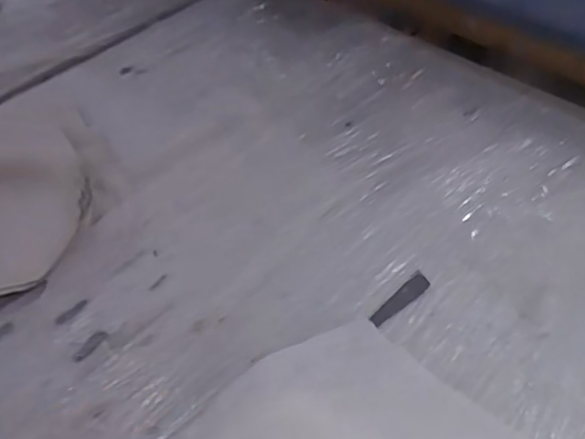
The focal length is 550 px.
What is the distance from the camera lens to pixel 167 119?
1.135 meters

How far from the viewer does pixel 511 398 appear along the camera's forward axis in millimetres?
625

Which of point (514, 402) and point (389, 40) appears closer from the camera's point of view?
point (514, 402)

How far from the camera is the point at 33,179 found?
1.005 m

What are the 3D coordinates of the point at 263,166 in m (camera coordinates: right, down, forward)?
(-0.041, -0.091, 1.002)

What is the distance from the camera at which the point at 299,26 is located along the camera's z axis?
1.307 m

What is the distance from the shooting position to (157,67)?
125.7 centimetres

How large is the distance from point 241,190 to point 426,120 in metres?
0.355

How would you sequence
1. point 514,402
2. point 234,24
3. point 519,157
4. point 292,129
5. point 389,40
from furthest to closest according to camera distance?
point 234,24
point 389,40
point 292,129
point 519,157
point 514,402

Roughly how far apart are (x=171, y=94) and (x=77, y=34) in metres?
0.305

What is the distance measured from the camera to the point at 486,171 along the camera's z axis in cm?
88.0

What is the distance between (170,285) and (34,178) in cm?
30.0

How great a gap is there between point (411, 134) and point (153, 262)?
1.569 ft

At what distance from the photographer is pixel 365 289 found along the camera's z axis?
787 millimetres

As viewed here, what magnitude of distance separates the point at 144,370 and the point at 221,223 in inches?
10.14

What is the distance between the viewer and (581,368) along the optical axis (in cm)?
62.9

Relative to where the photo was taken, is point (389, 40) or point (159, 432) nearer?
point (159, 432)

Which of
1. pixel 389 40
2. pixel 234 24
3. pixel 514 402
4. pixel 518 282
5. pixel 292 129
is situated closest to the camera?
pixel 514 402

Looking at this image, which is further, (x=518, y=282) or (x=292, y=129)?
(x=292, y=129)

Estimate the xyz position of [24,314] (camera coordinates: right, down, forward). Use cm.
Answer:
(-36.8, 13.9, 89.6)

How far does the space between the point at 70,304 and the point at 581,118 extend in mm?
890

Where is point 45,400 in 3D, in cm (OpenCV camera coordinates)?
(-31.0, 23.9, 80.6)

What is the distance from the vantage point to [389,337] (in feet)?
2.385
